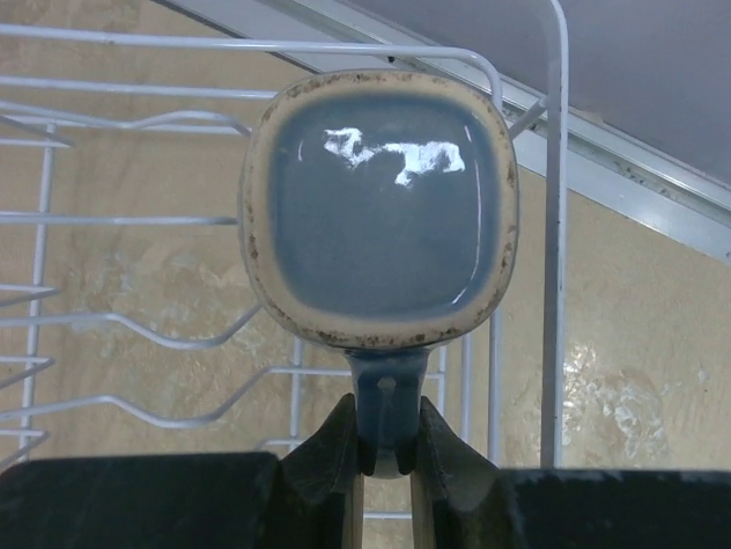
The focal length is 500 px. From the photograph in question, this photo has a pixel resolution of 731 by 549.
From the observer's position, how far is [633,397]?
23.5 cm

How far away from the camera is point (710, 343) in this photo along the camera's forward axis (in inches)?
9.33

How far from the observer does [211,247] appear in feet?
0.79

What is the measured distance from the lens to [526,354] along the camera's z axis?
23.7cm

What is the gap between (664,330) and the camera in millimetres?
238

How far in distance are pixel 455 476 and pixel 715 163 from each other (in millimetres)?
273

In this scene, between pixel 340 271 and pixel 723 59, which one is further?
pixel 723 59

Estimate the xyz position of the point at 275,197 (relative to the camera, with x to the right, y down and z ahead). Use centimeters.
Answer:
(-1.4, -1.2, 7.8)

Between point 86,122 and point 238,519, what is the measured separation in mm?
263

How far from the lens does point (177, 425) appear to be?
22.9cm

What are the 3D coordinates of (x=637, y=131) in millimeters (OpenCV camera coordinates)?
(151, -79, 268)

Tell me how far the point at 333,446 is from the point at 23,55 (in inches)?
10.26

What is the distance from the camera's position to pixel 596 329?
0.24m

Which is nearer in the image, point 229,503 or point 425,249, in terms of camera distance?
point 229,503

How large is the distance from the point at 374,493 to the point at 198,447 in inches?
3.26

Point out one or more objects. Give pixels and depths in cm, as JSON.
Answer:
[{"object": "small grey glazed mug", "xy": [379, 206], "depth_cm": 7.9}]

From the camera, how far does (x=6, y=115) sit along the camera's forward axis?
248 millimetres

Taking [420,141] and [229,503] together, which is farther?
[420,141]
